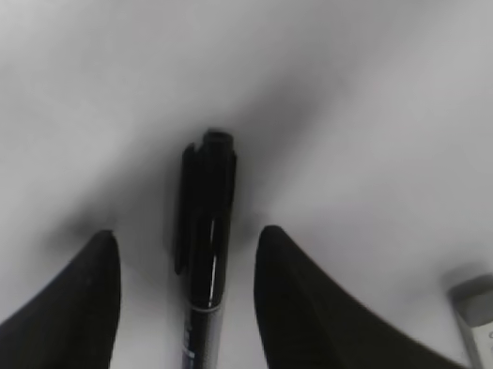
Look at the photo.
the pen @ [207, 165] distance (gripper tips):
0.028m
